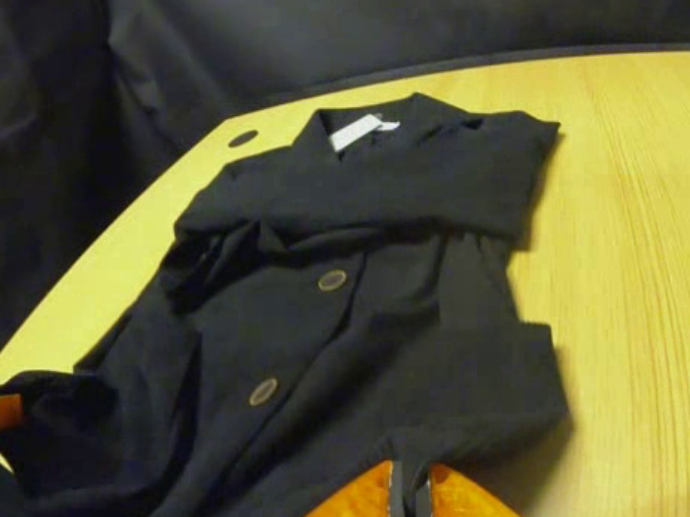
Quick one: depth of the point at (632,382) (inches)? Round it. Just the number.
8

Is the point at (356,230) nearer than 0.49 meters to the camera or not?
Yes

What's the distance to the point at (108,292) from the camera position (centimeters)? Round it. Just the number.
48

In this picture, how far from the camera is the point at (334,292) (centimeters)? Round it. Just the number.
33

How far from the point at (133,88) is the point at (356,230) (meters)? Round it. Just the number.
0.96

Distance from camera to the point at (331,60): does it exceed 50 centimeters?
Yes

